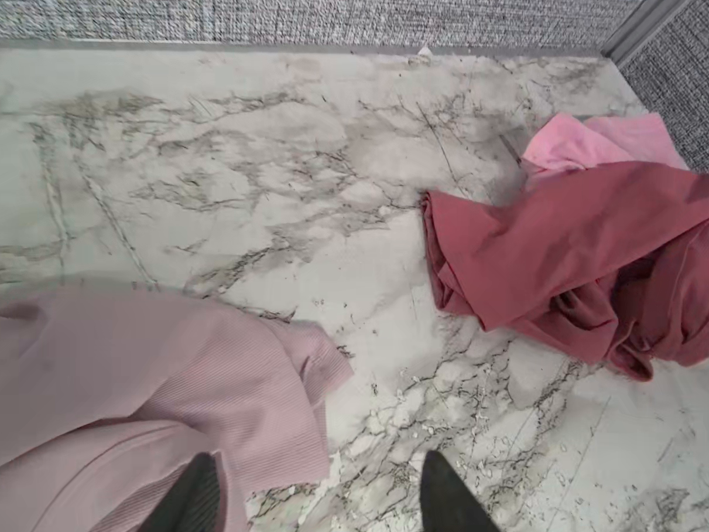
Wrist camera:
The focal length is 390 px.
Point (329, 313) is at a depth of 32 centimetres.
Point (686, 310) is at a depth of 35 centimetres.
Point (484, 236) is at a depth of 38 centimetres.
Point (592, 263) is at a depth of 36 centimetres.
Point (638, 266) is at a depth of 38 centimetres.
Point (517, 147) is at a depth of 48 centimetres.
